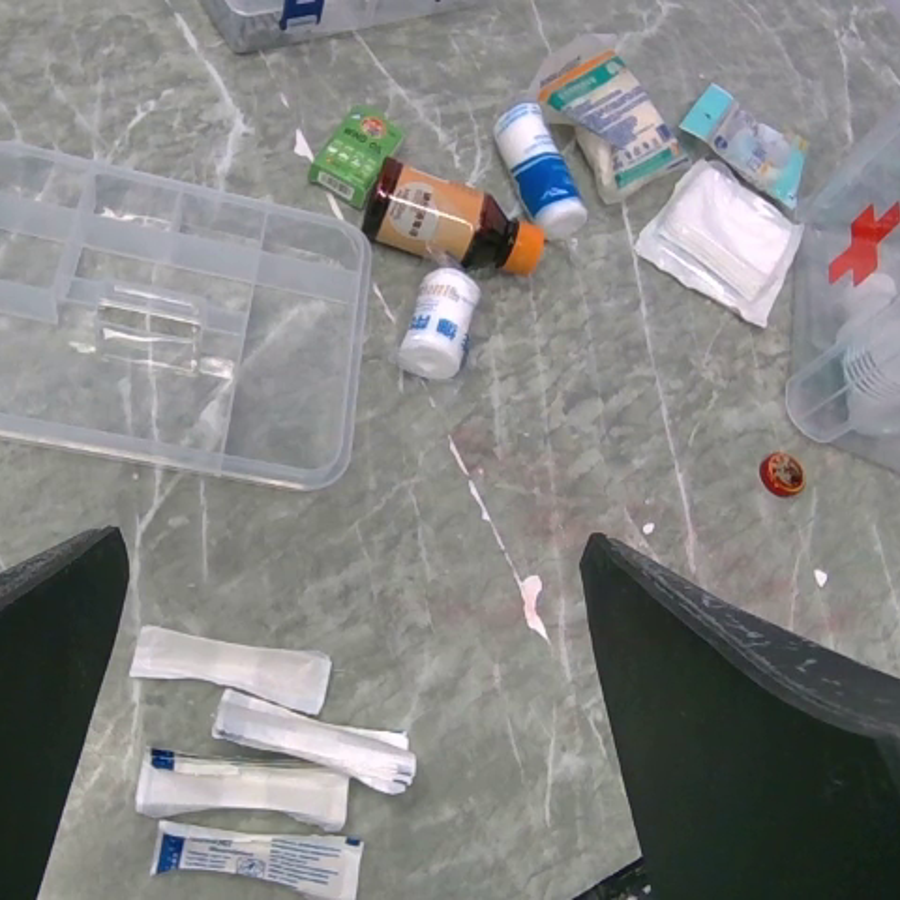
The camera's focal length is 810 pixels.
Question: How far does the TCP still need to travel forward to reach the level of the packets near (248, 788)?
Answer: about 1.9cm

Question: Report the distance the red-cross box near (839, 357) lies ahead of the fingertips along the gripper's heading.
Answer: about 26.2cm

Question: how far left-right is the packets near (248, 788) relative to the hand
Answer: left: 4.8cm

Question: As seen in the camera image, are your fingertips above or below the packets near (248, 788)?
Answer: above

